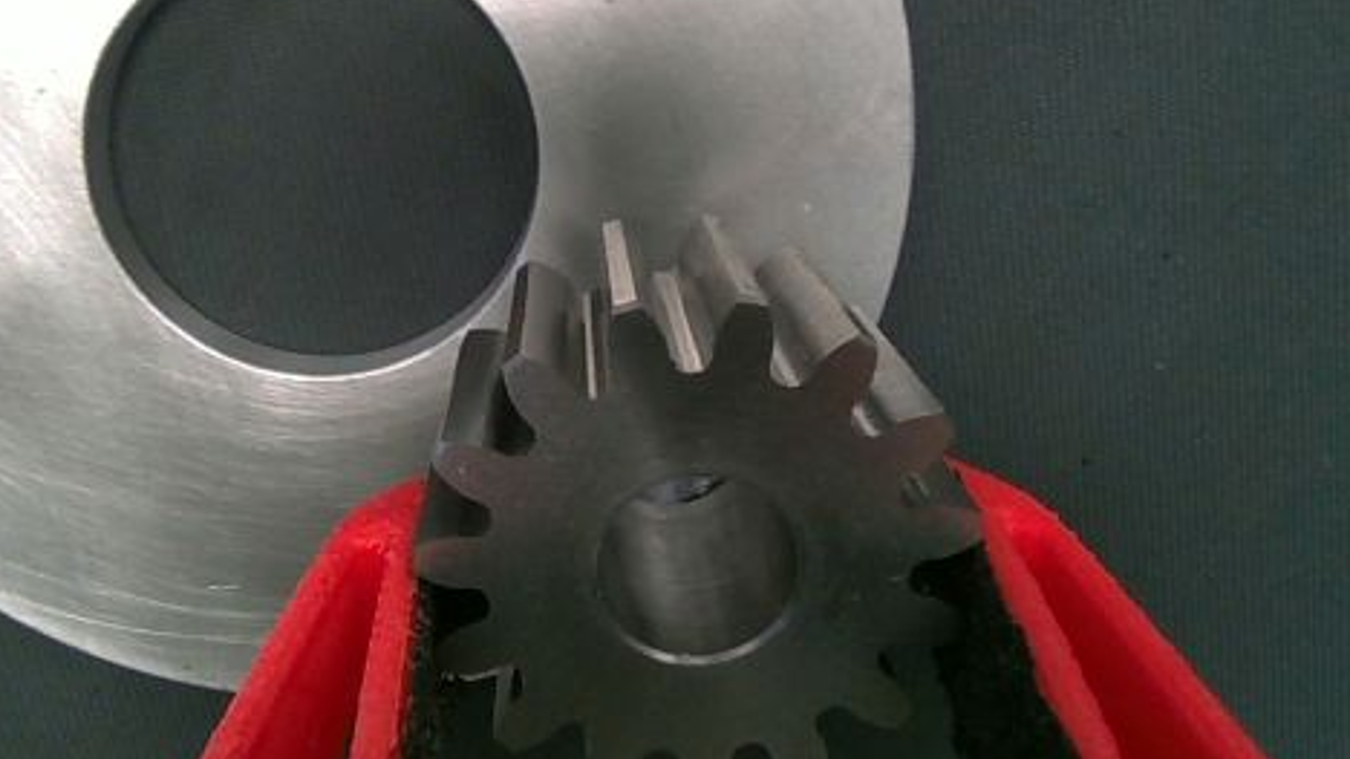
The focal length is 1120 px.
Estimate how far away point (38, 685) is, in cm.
14.3
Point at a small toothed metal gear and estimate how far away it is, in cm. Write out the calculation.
Location: (737, 425)
Edge pixels: (442, 433), (944, 606)
Apparent span = √((944 − 442)² + (606 − 433)²) = 531 px
Real span ≈ 3.9 cm
Distance from the camera = focal length × real span ÷ apparent span = 1120 × 3.9 ÷ 531 = 8.2 cm
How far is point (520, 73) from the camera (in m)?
0.128
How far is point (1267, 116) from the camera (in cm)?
13.7
